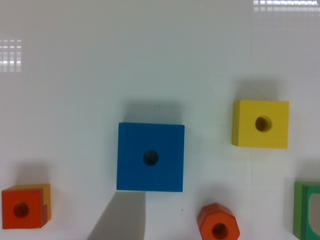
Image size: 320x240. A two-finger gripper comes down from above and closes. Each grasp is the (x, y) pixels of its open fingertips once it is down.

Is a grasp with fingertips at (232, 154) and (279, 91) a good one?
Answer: Yes

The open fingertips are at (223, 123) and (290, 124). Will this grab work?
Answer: Yes

